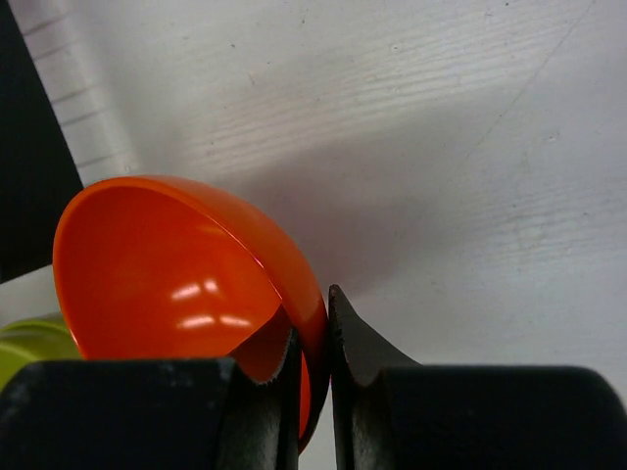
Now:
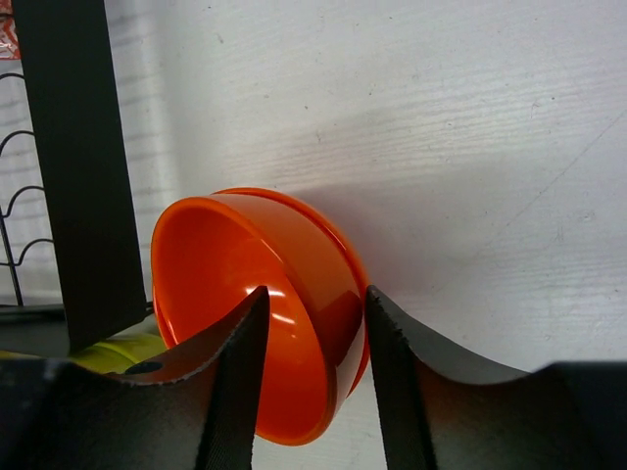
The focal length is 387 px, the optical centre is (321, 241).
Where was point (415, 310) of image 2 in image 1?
[380, 260]
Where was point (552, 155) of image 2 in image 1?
[510, 71]
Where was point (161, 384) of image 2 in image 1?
on the gripper
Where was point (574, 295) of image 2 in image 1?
[543, 223]
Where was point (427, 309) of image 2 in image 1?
[392, 258]
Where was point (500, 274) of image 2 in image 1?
[465, 211]
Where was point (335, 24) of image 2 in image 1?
out of view
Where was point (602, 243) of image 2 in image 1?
[568, 164]
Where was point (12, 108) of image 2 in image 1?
out of view
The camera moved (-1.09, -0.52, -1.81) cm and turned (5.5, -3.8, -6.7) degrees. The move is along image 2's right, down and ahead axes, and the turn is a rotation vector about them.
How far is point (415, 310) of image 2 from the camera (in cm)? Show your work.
Same point in image 1: (380, 260)
Lens distortion: small
Without the rotation = (380, 260) rotated by (-5.5, 3.8, 6.7) degrees = (402, 306)
Shift in x = 402 - 415 = -13 px
Pixels from centre = 402 - 321 = 81 px
Depth = (focal length * move right - pixels from centre * move ahead) / shift = (387 * (-1.09) - 81 * (-1.81)) / (-13) = (-421.83 - (-146.61)) / (-13) = -275.22 / (-13) = 21.2 cm
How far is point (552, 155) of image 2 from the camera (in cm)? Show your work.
Same point in image 1: (510, 71)
Lens distortion: small
Without the rotation = (510, 71) rotated by (-5.5, 3.8, 6.7) degrees = (552, 133)
Shift in y = 133 - 155 = -22 px
Pixels from centre = 133 - 241 = -108 px
Depth = (focal length * move down - pixels from centre * move ahead) / shift = (387 * (-0.52) - (-108) * (-1.81)) / (-22) = (-201.24 - 195.48) / (-22) = -396.72 / (-22) = 18.0 cm
